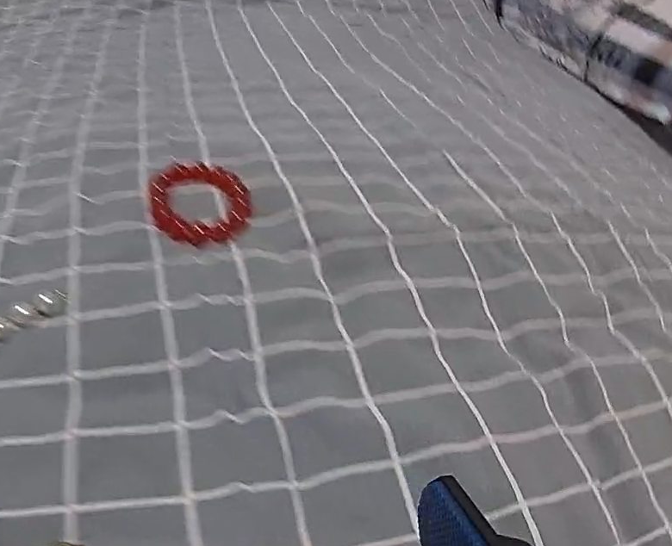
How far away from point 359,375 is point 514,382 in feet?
0.291

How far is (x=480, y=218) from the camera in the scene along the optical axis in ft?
1.214

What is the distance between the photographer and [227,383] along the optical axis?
0.801 ft

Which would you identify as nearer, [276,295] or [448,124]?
[276,295]

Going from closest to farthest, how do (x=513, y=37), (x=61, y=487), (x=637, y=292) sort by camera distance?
(x=61, y=487) < (x=637, y=292) < (x=513, y=37)

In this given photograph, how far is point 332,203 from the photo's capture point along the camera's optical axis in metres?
0.358

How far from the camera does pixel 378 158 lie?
424 millimetres

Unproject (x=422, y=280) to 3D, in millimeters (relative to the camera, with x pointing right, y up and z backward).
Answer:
(53, -4, -320)

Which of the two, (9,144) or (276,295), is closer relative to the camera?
(276,295)

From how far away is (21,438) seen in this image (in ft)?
0.644

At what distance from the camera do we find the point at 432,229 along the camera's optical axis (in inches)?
13.90

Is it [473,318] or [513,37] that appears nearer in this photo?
[473,318]

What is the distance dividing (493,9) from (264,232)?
849 millimetres

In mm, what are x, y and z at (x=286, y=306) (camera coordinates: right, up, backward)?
(-27, -18, -289)

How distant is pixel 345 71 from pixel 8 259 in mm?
445

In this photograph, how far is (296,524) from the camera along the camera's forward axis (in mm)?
200

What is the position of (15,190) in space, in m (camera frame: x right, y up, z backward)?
(-0.224, 0.066, -0.329)

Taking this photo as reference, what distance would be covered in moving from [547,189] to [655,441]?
229mm

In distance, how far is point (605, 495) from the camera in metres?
0.229

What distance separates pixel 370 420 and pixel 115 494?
0.396 ft

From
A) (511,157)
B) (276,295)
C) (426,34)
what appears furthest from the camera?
(426,34)

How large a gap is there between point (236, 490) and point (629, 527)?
20.1 centimetres

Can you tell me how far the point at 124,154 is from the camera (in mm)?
378
